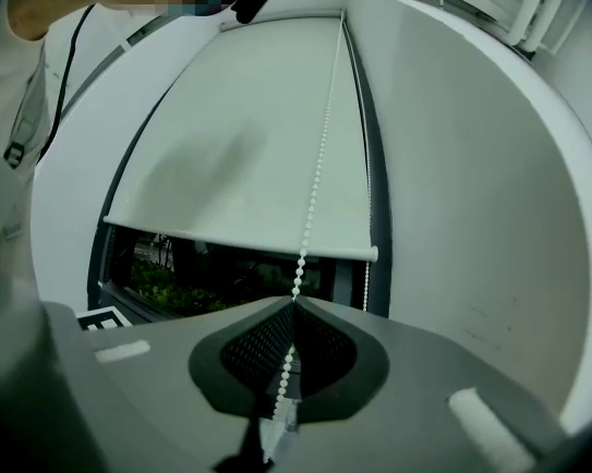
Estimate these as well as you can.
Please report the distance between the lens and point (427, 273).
142 mm, roughly.
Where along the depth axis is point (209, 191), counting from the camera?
Around 267 mm.
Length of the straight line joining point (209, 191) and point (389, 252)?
About 315 mm.
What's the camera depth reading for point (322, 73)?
Close to 307 mm.
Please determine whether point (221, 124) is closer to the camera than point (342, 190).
no
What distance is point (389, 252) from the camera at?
The camera is 230 mm from point (389, 252).
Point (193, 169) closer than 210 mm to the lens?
no
